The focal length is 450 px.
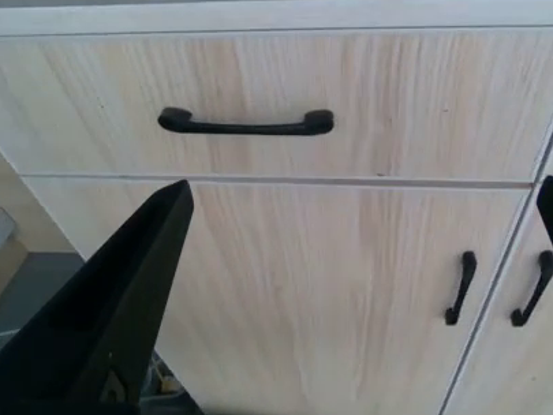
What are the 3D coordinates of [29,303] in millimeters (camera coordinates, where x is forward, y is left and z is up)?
(1418, 723, -287)

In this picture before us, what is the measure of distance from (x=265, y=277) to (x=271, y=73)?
10.52 inches

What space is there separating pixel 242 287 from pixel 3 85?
0.306 meters

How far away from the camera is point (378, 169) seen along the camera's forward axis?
375mm

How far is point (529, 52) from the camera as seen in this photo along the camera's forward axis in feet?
0.926

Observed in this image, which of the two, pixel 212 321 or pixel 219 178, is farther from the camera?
pixel 212 321

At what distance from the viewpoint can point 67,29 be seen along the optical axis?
12.58 inches

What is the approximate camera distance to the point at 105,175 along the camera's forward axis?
0.415 meters

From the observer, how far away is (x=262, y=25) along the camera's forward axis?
293 mm

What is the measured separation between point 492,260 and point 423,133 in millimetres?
203

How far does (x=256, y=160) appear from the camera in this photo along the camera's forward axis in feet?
1.249

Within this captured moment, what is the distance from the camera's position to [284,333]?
62.4 cm

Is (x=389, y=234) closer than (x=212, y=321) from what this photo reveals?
Yes

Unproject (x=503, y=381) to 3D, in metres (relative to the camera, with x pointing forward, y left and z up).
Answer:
(0.693, -0.377, -0.291)

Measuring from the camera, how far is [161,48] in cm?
31.5

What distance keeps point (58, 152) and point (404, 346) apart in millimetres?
497

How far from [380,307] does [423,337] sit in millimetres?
106

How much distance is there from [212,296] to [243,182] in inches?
8.44

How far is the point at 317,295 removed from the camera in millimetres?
538

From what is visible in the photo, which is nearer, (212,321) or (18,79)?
(18,79)

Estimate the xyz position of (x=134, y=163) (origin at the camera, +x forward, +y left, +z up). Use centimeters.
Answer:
(39.9, 11.9, 3.8)

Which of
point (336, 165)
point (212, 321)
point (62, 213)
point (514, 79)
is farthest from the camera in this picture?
point (212, 321)

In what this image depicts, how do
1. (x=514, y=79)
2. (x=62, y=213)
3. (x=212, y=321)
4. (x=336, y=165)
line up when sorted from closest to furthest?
1. (x=514, y=79)
2. (x=336, y=165)
3. (x=62, y=213)
4. (x=212, y=321)
